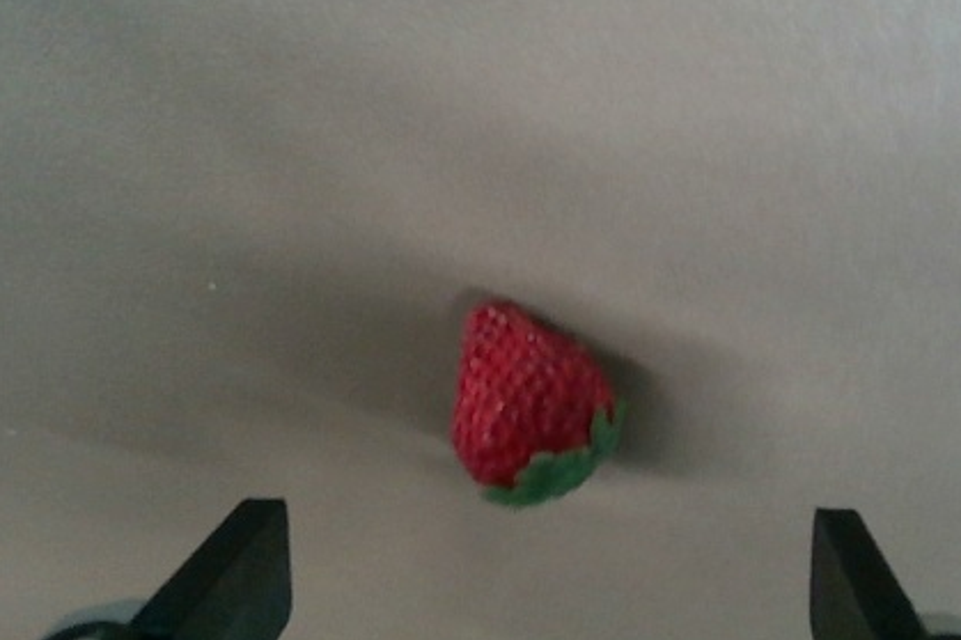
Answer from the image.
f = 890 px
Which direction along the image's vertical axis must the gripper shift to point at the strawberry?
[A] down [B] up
[B]
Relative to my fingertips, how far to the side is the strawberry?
Left 2 mm
